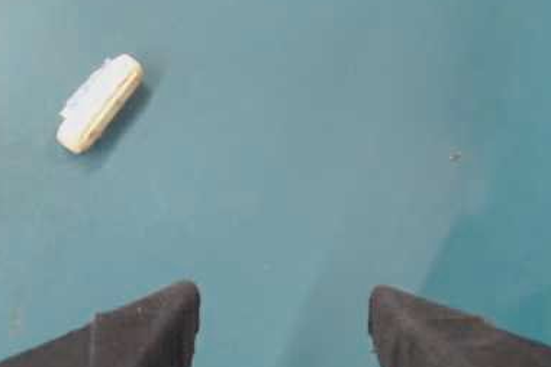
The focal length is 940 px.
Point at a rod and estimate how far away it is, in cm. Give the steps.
Pixel: (100, 103)
Endpoints: (62, 145), (132, 58)
Span in pixels = √((132 − 62)² + (145 − 58)²) = 112 px
Actual span ≈ 2.6 cm
Depth = focal length × actual span ÷ span in pixels = 940 × 2.6 ÷ 112 = 21.8 cm
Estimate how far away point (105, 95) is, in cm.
20.9
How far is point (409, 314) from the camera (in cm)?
12.8
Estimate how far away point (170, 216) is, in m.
0.210
